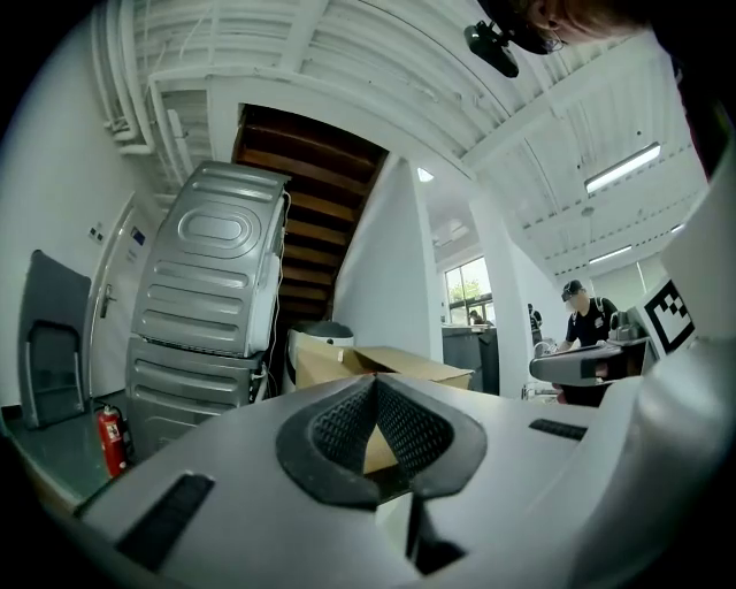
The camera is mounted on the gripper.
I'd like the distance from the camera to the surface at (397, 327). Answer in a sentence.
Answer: The estimated depth of the surface at (397, 327) from the camera is 111.5 cm.
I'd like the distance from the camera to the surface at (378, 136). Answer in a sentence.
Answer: The estimated depth of the surface at (378, 136) from the camera is 104.5 cm.
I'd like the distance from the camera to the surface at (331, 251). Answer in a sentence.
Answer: The estimated depth of the surface at (331, 251) from the camera is 192.7 cm.
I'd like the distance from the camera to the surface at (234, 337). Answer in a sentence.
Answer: The estimated depth of the surface at (234, 337) from the camera is 50.3 cm.
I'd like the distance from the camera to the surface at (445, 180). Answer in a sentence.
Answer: The estimated depth of the surface at (445, 180) from the camera is 141.0 cm.
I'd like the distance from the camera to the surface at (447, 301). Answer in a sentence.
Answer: The estimated depth of the surface at (447, 301) from the camera is 427.2 cm.
